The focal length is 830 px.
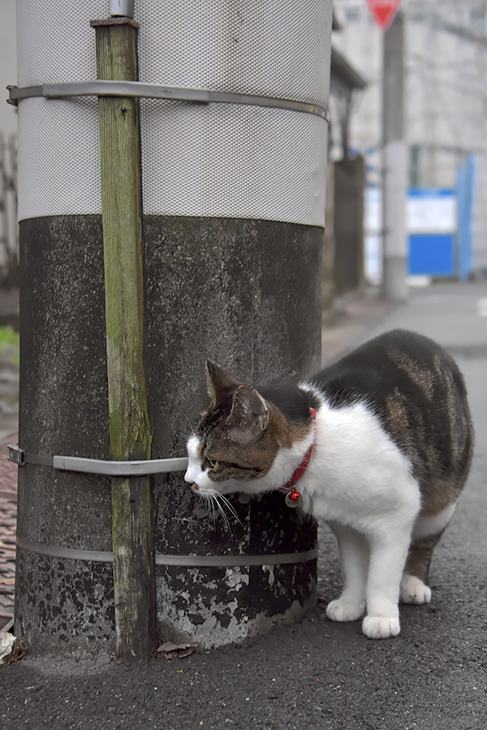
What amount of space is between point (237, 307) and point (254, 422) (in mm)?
428

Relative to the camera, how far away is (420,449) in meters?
2.87

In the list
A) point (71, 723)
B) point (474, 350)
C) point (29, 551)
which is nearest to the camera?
point (71, 723)

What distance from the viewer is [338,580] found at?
3.47 meters

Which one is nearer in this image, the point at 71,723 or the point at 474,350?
the point at 71,723

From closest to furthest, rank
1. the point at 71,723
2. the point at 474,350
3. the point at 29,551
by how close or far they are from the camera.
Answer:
the point at 71,723
the point at 29,551
the point at 474,350

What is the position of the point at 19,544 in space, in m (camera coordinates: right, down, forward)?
(-0.77, 0.62, 2.83)

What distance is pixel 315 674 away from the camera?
2576 millimetres

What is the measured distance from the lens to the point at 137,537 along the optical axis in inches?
103

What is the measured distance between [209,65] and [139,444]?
1.18m

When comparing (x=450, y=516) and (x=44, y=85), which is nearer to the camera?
(x=44, y=85)

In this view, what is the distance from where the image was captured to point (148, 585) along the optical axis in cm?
264

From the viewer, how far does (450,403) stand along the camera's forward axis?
123 inches

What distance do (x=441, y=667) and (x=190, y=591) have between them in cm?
84

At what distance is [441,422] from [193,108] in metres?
1.41

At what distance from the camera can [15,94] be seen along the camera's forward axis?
8.72ft

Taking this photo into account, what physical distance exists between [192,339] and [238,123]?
687mm

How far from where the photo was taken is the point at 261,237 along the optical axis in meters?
2.67

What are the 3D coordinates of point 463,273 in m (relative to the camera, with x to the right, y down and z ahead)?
(7.08, -2.93, 26.50)

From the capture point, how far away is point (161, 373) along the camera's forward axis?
2619 millimetres

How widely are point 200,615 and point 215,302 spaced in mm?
1027

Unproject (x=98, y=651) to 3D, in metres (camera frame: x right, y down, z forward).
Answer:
(-0.47, 0.93, 2.68)

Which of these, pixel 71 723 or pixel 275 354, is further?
pixel 275 354
